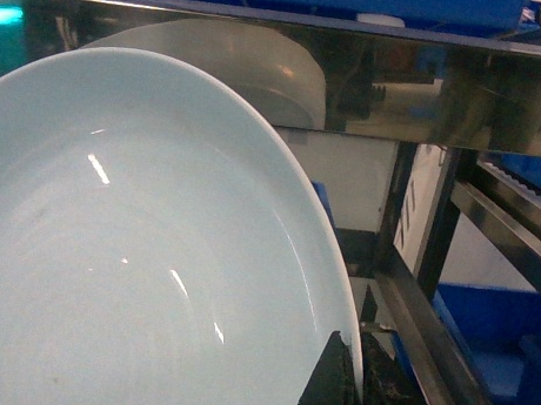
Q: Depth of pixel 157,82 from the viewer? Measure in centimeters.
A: ~12.7 centimeters.
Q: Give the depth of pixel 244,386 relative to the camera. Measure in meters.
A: ~0.112 meters.
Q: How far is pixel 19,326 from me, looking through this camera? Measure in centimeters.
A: ~14.3 centimeters.
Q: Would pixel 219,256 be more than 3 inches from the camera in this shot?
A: Yes.
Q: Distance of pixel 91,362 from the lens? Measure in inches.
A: ~5.2 inches.
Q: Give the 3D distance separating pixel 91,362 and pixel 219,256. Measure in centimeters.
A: ~4.7 centimeters.
